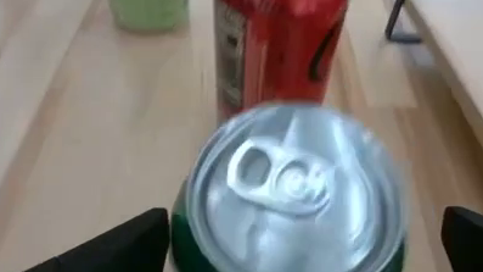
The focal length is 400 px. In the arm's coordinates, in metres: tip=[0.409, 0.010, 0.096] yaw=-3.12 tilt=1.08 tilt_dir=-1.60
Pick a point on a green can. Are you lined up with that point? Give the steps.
Green can: pixel (288, 231)
Going straight down, the gripper lands at: (312, 221)
Offset right in the picture ≈ -0.008 m
Offset up in the picture ≈ -0.011 m
Picture right, in the arm's axes = (cos(yaw), sin(yaw)) = (cos(-3.12), sin(-3.12)) = (-1.000, -0.022)
Picture up, in the arm's axes = (-sin(yaw), cos(yaw)) = (0.022, -1.000)
Move = offset right * picture right + offset up * picture up = -0.008 * (-1.000, -0.022) + (-0.011) * (0.022, -1.000) = (0.008, 0.011) m
Goal = tip + move = (0.409, 0.010) + (0.008, 0.011) = (0.417, 0.021) m
Distance to move = sqrt(0.008^2 + 0.011^2) = 0.014 m
Lined up (within 0.02 m)? 0.014 < 0.02, so yes
